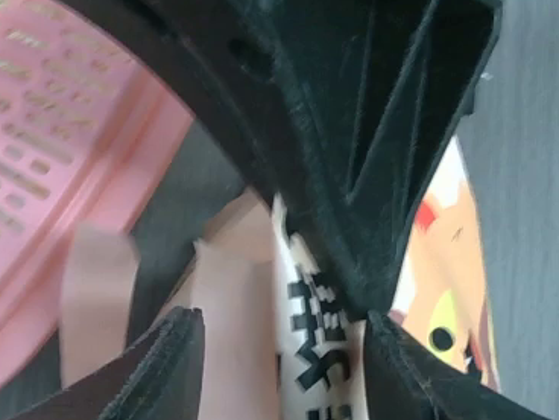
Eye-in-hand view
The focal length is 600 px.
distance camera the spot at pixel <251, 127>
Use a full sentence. The distance between the lens and the spot at pixel <251, 127> is 4.7 inches.
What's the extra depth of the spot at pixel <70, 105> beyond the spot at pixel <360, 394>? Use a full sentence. Seen from the camera, the spot at pixel <70, 105> lies further off than the spot at pixel <360, 394> by about 2.4 inches.
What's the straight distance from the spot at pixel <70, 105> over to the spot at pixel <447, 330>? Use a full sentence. Measured point to point, the spot at pixel <70, 105> and the spot at pixel <447, 330> are 5.5 inches apart.
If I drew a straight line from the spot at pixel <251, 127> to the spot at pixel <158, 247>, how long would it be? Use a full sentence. The distance of the spot at pixel <251, 127> from the spot at pixel <158, 247> is about 7.1 inches.
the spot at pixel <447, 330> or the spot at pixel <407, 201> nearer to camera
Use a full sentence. Comparing the spot at pixel <447, 330> and the spot at pixel <407, 201>, the smaller distance from the camera belongs to the spot at pixel <407, 201>.
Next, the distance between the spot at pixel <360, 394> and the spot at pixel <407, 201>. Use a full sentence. The real-world distance between the spot at pixel <360, 394> and the spot at pixel <407, 201> is approximately 1.9 inches.
